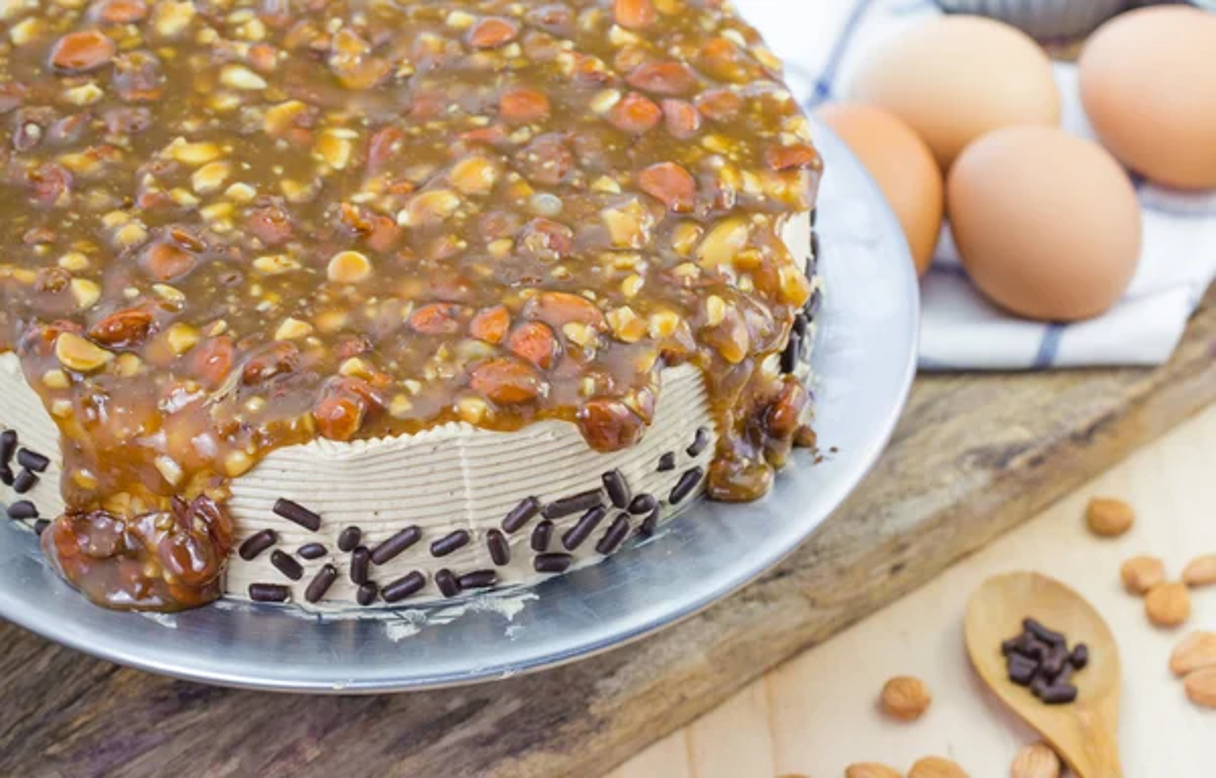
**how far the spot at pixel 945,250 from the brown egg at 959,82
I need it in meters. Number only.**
0.045

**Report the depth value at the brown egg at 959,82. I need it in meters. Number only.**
0.642

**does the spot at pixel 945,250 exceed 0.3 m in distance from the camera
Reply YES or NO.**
YES.

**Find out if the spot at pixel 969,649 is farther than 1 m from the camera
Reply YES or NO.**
NO.

